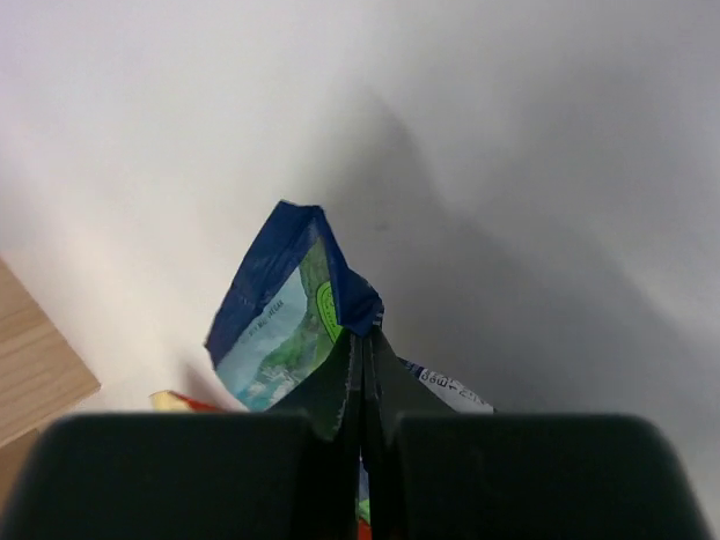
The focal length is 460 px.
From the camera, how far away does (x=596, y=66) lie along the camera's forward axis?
0.128 m

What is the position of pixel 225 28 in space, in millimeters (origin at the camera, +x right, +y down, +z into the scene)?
(-60, -107, 201)

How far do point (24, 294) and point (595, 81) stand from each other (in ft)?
1.915

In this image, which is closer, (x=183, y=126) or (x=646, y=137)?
(x=646, y=137)

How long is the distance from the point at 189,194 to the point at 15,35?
7.05 inches

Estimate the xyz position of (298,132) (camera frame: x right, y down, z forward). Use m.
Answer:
(-0.027, -0.060, 0.199)

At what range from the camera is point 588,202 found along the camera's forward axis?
0.143 meters

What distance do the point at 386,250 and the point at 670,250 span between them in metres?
0.104

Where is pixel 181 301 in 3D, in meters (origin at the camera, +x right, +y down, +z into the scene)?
(-0.124, 0.022, 0.315)

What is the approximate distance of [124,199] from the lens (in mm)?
307

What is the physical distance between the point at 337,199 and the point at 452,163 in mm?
57

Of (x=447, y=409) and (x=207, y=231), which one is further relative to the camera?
(x=207, y=231)

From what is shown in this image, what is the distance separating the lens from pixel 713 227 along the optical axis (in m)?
0.126

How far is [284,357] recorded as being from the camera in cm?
17.5

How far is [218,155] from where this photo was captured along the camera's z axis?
235mm

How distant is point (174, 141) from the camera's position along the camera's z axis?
0.252 m

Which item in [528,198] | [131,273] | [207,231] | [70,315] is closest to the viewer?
[528,198]

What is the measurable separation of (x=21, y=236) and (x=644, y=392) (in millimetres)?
532

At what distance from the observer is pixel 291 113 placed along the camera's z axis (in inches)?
7.78

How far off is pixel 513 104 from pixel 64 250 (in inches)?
15.93

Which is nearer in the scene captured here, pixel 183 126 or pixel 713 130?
pixel 713 130

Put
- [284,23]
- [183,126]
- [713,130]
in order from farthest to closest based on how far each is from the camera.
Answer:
[183,126] → [284,23] → [713,130]

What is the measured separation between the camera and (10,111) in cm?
35.5
